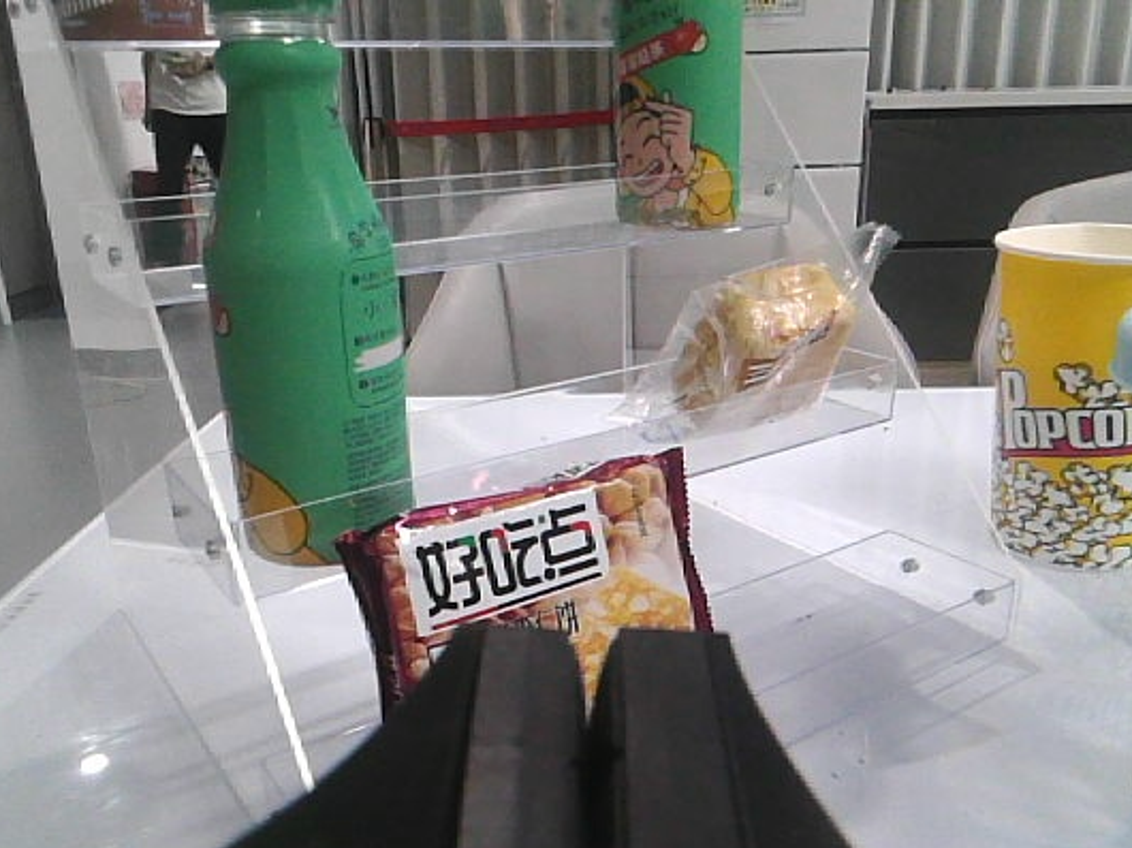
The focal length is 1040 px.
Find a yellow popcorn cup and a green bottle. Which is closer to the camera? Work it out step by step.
Yellow popcorn cup: at (1092, 396), depth: about 54.9 cm
Green bottle: at (302, 300), depth: about 35.3 cm
Comparison: 35.3 < 54.9
Closer to the camera: green bottle
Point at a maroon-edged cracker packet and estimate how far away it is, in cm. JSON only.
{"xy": [537, 575], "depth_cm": 37.6}
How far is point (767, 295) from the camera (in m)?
0.486
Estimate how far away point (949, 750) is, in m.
0.439
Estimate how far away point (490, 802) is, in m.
0.083
